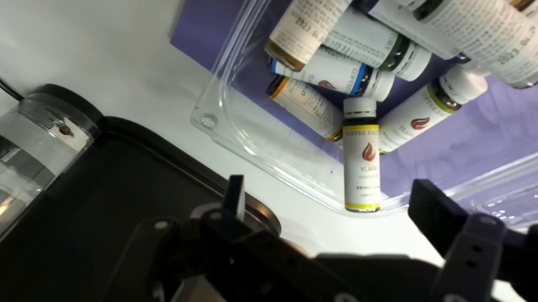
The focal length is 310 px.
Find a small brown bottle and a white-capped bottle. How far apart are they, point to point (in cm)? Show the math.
Small brown bottle: pixel (307, 22), depth ≈ 14.6 cm
White-capped bottle: pixel (460, 86), depth ≈ 17.6 cm
Gap across the image ≈ 9.4 cm
Depth gap = 17.6 − 14.6 = 3.0 cm
Distance = √(gap across the image² + depth gap²) = √(9.4² + 3.0²) = 9.9 cm
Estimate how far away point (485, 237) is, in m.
0.101
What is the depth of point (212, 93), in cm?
26.3
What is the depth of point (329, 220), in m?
0.364
